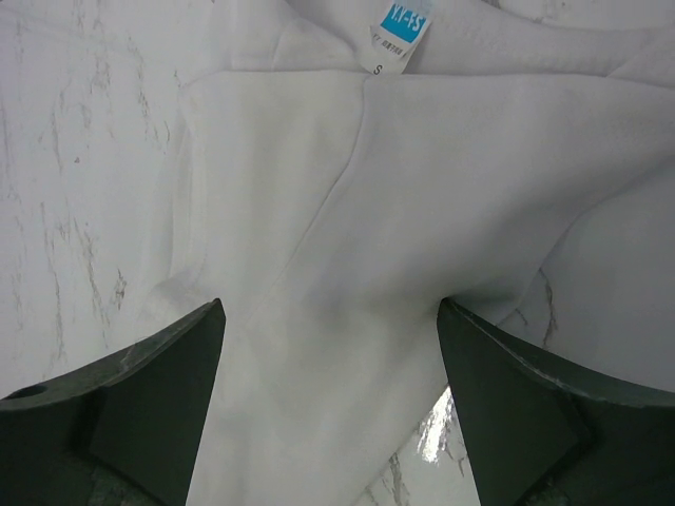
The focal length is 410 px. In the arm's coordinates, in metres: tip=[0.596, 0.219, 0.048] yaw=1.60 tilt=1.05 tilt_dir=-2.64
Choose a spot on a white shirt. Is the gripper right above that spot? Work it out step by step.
White shirt: at (422, 158)
Going straight down, the gripper lands at: (370, 304)
Error right in the picture ≈ 0.025 m
Error up in the picture ≈ 0.056 m
Picture right, in the arm's axes = (cos(yaw), sin(yaw)) = (cos(1.60), sin(1.60)) = (-0.029, 1.000)
Picture up, in the arm's axes = (-sin(yaw), cos(yaw)) = (-1.000, -0.029)
Move = error right * picture right + error up * picture up = 0.025 * (-0.029, 1.000) + 0.056 * (-1.000, -0.029) = (-0.057, 0.023) m
Target = tip + move = (0.596, 0.219) + (-0.057, 0.023) = (0.539, 0.242) m
Distance to move = sqrt((-0.057)^2 + 0.023^2) = 0.061 m
Lined up (within 0.02 m)? 0.061 >= 0.02, so no
